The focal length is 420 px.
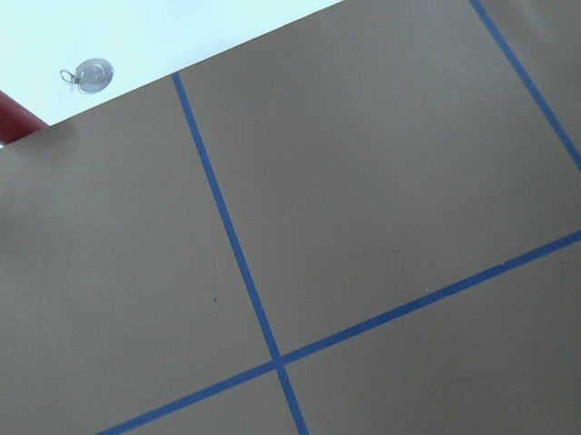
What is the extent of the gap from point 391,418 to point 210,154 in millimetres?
369

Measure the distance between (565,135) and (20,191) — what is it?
68.1 cm

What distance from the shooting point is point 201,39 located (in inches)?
26.70

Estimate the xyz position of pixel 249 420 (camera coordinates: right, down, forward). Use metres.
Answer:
(-0.044, 0.215, 0.451)

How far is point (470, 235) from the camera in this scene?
0.473m

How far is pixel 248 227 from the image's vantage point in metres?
0.505

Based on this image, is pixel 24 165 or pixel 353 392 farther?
pixel 24 165

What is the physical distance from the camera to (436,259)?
471 millimetres

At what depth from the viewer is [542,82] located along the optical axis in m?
0.508

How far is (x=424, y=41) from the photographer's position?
1.771 feet

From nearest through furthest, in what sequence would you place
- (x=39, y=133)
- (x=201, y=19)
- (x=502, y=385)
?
(x=502, y=385), (x=39, y=133), (x=201, y=19)

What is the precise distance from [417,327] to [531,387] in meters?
0.125

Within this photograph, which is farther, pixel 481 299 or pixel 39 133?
pixel 39 133

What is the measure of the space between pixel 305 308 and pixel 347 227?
0.346 feet

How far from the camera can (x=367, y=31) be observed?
0.553 meters

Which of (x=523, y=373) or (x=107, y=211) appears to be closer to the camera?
(x=523, y=373)

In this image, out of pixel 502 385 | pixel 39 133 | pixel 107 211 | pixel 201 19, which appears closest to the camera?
pixel 502 385

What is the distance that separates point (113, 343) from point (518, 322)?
1.477ft

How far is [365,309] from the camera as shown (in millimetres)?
466

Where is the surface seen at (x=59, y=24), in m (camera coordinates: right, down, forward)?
(-0.397, -0.335, 0.720)

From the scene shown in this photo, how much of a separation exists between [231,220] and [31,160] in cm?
29.1

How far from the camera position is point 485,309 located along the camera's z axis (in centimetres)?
45.2

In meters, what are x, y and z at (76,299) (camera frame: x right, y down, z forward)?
(-0.257, 0.097, 0.507)
